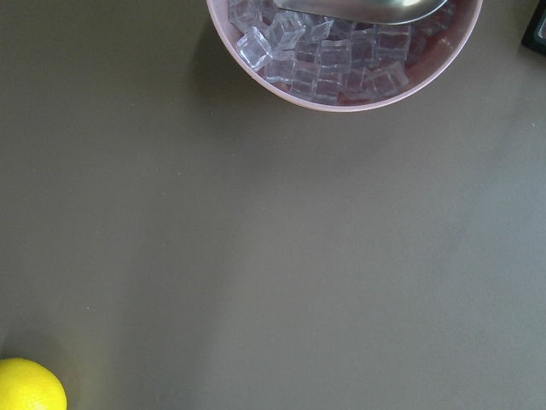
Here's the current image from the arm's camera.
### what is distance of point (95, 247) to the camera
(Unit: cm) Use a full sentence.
Relative to the camera, point (95, 247) sits at a depth of 37.7 centimeters.

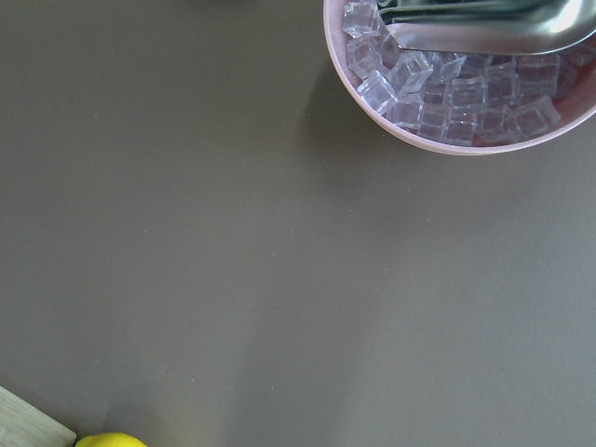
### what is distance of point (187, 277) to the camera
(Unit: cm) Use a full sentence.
Relative to the camera, point (187, 277) sits at a depth of 38.9 centimeters.

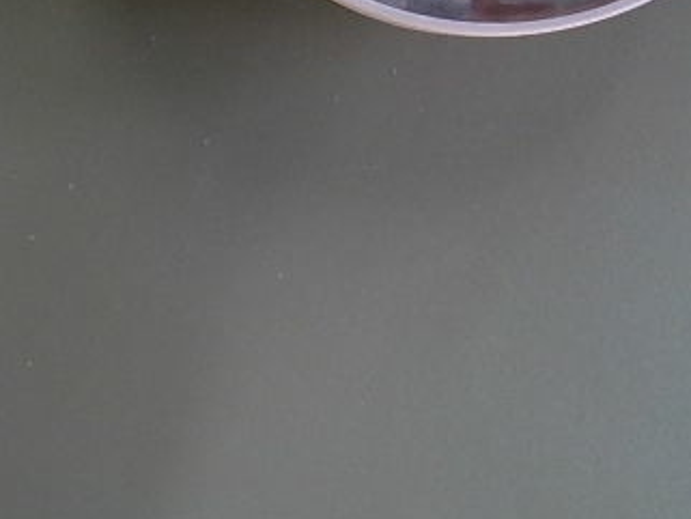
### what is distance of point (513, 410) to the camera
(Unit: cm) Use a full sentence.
Relative to the camera, point (513, 410) sits at a depth of 38.4 centimeters.

